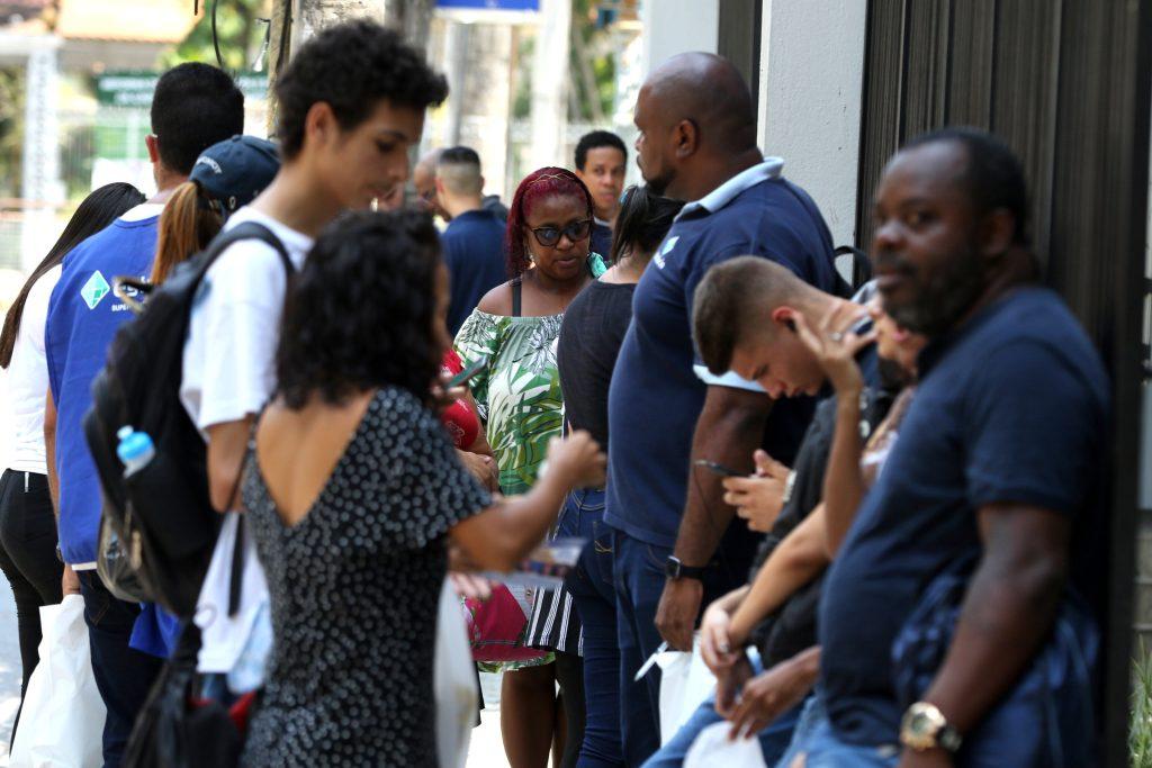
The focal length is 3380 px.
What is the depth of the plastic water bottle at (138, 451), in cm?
620.3
